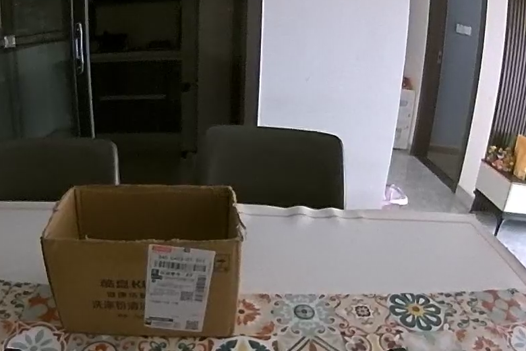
[request] For a two-finger grasp, how wide is the box located at (136, 260)?
[reply] About 233 millimeters
[request] How far is the box located at (136, 260) from me, looking through this camera?
[reply] About 474 millimeters
